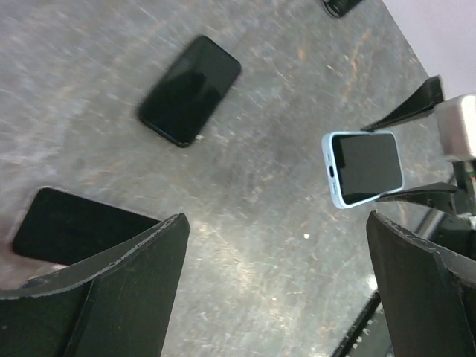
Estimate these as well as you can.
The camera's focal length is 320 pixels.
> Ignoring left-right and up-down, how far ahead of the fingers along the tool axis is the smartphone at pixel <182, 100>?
Still 0.252 m.
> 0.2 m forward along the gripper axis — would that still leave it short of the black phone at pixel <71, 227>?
no
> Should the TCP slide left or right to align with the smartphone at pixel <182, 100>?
I'd say left.
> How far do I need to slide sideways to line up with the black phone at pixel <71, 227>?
That's 0.213 m left.
